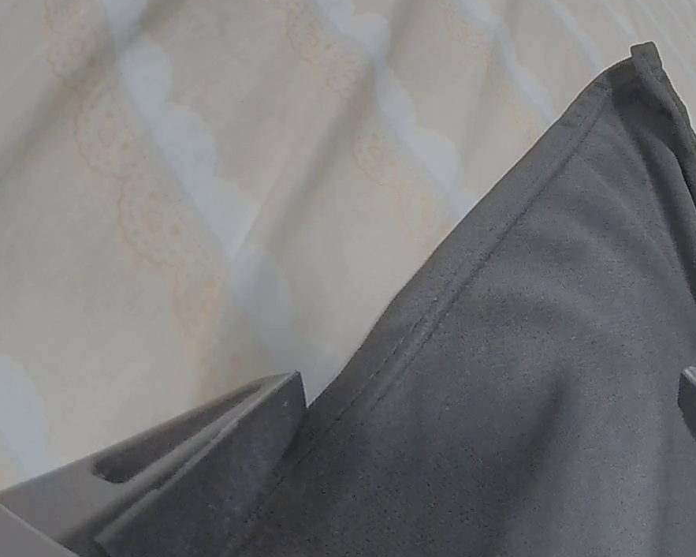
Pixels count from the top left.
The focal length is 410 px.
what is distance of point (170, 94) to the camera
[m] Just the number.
0.117
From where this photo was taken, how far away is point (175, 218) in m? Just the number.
0.113
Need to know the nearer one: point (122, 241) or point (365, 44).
point (122, 241)
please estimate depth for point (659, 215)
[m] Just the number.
0.169
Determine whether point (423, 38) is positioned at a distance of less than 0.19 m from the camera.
yes
